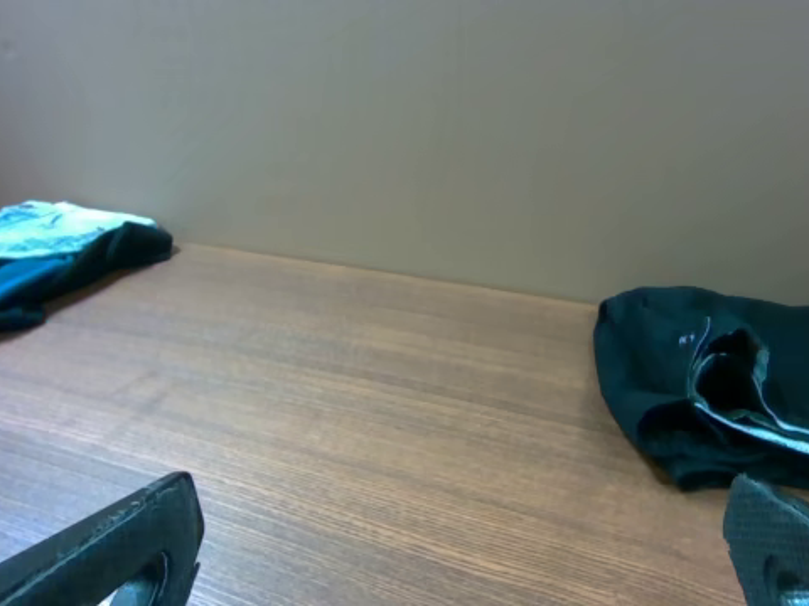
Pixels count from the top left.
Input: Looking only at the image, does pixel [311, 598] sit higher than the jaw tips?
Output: nope
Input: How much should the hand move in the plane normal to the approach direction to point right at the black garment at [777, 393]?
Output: right 228 mm; down 164 mm
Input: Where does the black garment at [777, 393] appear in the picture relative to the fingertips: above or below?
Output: above
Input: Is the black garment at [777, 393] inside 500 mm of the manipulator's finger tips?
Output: yep
